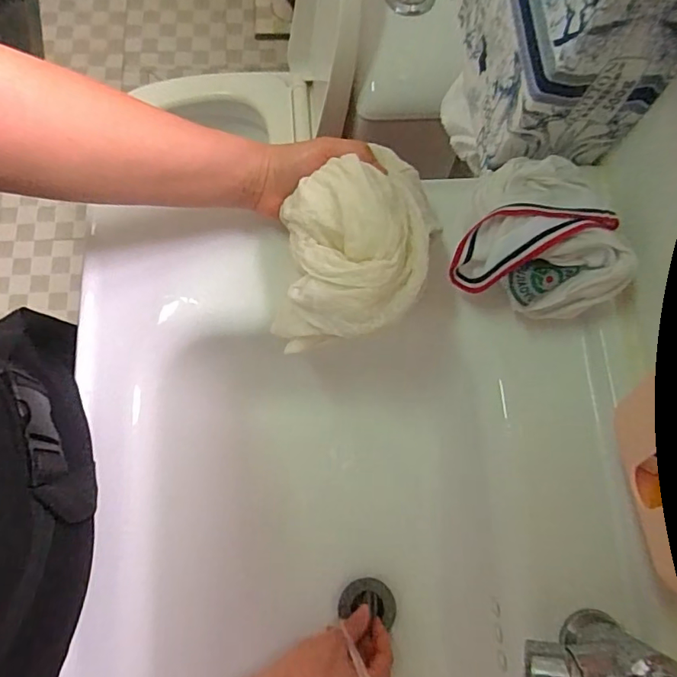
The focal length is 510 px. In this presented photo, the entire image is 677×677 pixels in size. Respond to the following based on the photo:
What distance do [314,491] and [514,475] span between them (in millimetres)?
199

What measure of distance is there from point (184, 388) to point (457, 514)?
29.4 centimetres

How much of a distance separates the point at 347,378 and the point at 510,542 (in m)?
0.218

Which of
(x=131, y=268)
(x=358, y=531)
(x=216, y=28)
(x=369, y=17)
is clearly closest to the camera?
(x=131, y=268)

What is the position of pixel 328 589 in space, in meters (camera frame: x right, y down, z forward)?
(-0.011, 0.257, 0.524)

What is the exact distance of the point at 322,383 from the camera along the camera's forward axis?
0.513 metres

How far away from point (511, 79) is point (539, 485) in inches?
14.15

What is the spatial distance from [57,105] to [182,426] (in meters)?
0.298

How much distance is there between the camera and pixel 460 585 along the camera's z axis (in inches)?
19.45

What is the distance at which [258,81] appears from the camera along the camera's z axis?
1049 millimetres

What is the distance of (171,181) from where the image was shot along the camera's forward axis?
0.390 meters

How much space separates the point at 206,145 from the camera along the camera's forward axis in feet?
1.303

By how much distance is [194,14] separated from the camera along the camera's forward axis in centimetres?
150.5

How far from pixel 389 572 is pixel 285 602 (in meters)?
0.111

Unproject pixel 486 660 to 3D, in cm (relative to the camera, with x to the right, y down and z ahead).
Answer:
(13.6, 29.7, 47.3)

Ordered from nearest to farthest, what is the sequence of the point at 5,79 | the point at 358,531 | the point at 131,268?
the point at 5,79 → the point at 131,268 → the point at 358,531

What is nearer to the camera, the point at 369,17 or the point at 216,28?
the point at 369,17

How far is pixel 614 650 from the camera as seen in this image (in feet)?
1.130

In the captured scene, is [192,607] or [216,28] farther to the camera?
[216,28]

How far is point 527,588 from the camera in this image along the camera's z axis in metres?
0.463

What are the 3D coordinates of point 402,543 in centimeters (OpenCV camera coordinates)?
(6.5, 20.8, 51.9)

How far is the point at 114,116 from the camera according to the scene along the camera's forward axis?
0.348 metres

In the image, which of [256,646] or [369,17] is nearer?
[256,646]
